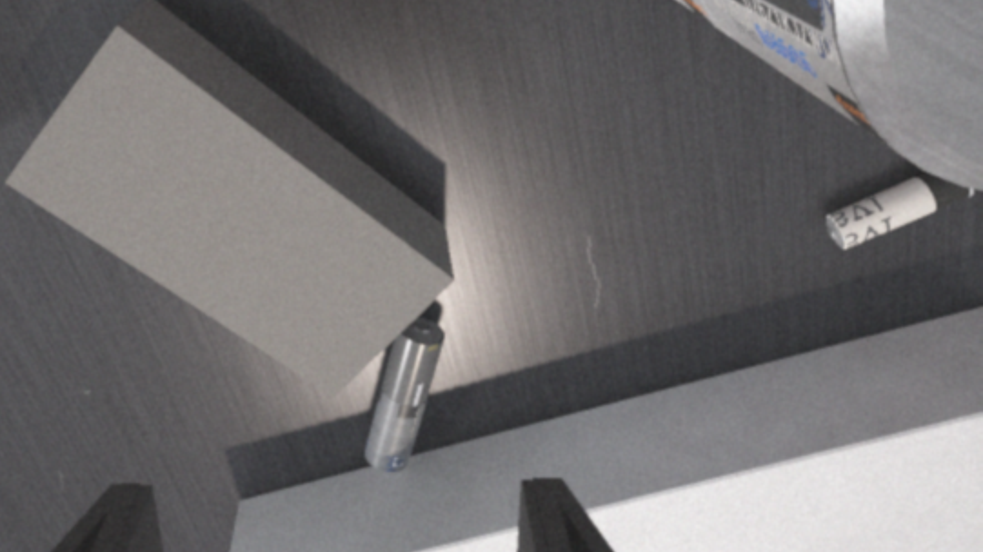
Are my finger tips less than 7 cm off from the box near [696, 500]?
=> no
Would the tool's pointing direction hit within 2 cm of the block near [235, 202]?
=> no
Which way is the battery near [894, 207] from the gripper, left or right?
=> right
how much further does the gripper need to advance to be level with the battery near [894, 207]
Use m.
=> 0.109
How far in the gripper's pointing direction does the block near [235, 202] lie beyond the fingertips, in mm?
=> 85
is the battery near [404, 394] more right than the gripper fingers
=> yes
